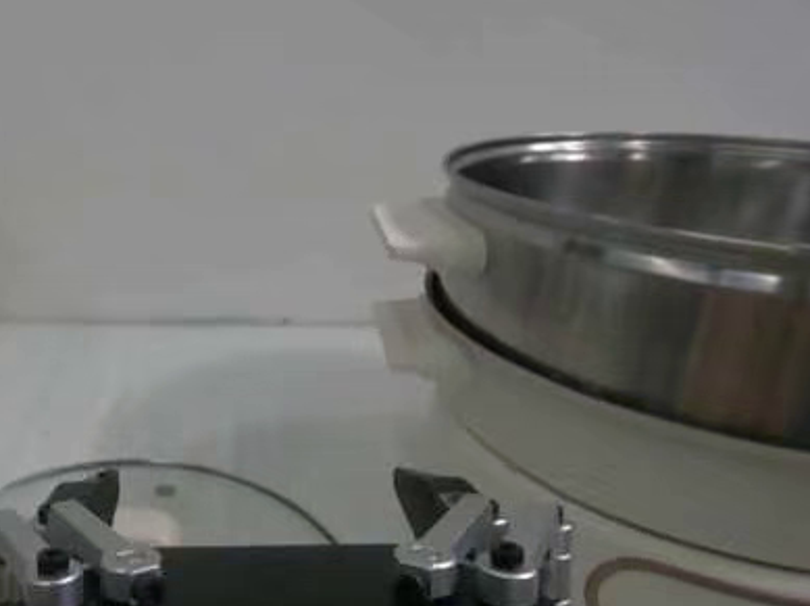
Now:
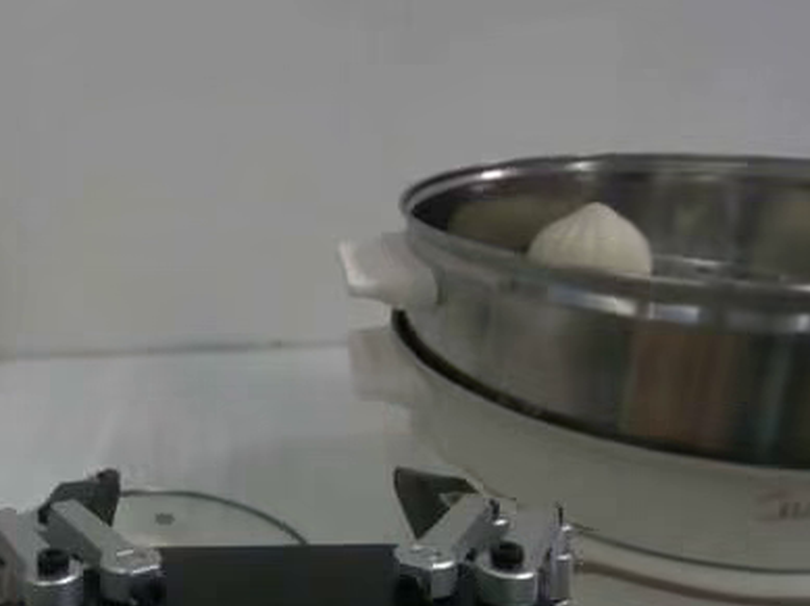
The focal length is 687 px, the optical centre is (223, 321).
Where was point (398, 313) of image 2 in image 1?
[434, 284]
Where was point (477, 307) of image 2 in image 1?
[529, 270]
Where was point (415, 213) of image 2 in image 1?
[462, 173]
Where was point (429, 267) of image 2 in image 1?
[478, 228]
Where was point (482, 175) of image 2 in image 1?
[532, 147]
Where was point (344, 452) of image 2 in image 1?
[355, 433]
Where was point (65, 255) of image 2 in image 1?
[69, 213]
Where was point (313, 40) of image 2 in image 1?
out of view
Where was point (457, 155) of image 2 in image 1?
[485, 131]
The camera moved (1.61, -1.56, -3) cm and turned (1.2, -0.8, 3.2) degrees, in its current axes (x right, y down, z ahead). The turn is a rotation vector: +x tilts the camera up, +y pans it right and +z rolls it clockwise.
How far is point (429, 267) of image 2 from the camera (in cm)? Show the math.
In image 1: (478, 228)
Lens distortion: small
Corrected for the turn = (478, 228) rotated by (-1.2, 0.8, -3.2) degrees = (483, 228)
Shift in x = 483 - 429 = 54 px
Pixels from centre = 483 - 223 = 260 px
Depth = (focal length * move right - pixels from centre * move ahead) / shift = (687 * 1.61 - 260 * (-3)) / 54 = (1106.07 - (-780)) / 54 = 1886.07 / 54 = 34.9 cm
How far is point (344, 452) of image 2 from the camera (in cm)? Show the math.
In image 1: (355, 433)
Lens distortion: small
Corrected for the turn = (355, 433) rotated by (-1.2, 0.8, -3.2) degrees = (372, 440)
Shift in x = 372 - 344 = 28 px
Pixels from centre = 372 - 223 = 149 px
Depth = (focal length * move right - pixels from centre * move ahead) / shift = (687 * 1.61 - 149 * (-3)) / 28 = (1106.07 - (-447)) / 28 = 1553.07 / 28 = 55.5 cm
